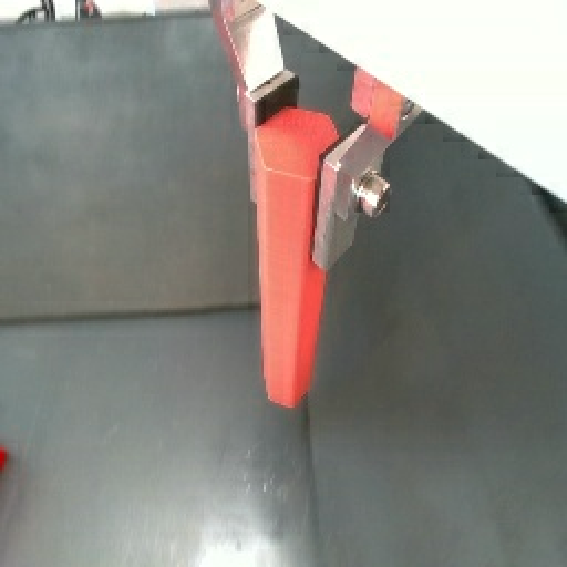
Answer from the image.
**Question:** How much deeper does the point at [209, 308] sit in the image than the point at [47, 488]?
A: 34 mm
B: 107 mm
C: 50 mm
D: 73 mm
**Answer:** D

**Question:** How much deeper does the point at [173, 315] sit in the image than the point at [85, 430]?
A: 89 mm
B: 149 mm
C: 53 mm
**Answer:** C

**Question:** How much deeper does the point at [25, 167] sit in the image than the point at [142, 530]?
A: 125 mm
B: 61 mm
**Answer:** B

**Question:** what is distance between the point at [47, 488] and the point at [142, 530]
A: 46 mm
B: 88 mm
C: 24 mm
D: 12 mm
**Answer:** B

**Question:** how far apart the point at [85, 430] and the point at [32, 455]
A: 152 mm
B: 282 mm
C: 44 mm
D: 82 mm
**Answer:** C

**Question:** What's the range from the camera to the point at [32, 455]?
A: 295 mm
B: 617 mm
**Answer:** A

